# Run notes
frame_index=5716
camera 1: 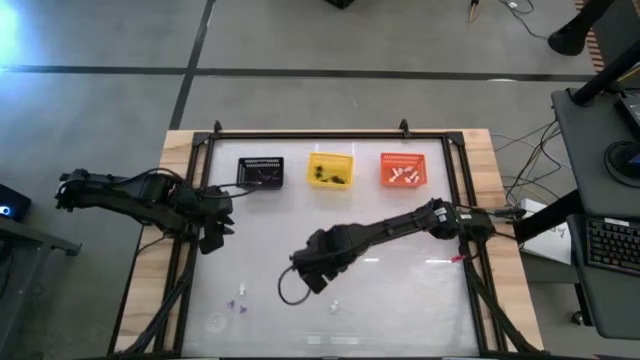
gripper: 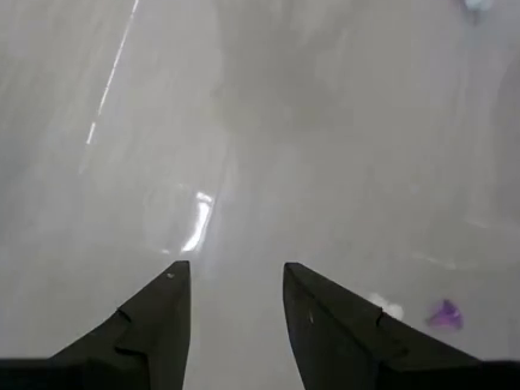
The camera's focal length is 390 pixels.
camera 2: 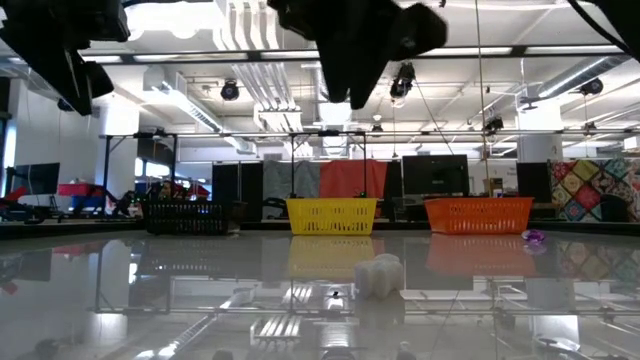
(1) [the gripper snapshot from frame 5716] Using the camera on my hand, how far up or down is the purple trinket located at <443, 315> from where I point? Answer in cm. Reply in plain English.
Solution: About 11.6cm down.
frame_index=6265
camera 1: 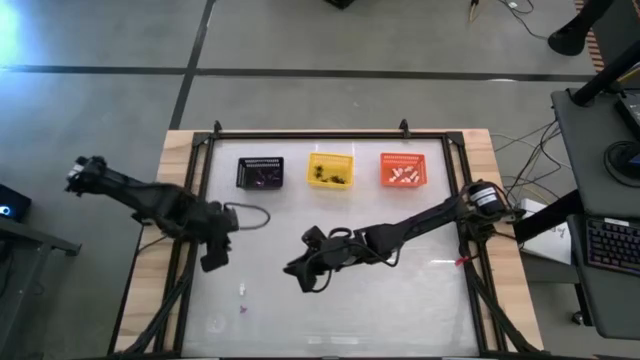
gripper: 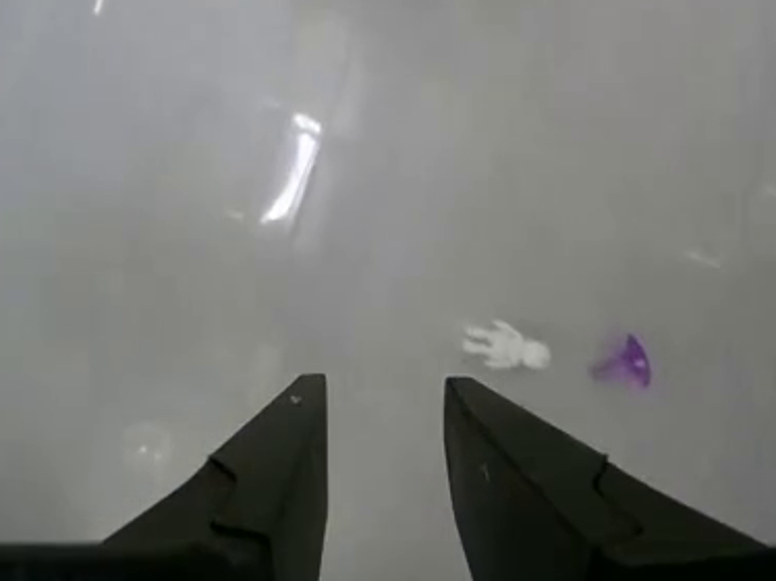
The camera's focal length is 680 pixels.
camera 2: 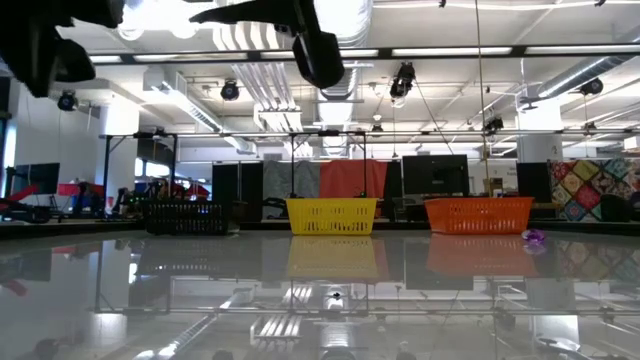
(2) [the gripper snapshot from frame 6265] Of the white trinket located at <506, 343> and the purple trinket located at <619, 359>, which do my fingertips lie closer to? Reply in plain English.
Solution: The white trinket is the nearer one.
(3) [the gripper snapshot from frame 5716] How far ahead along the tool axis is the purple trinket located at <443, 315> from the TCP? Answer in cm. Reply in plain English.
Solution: About 14.9cm.
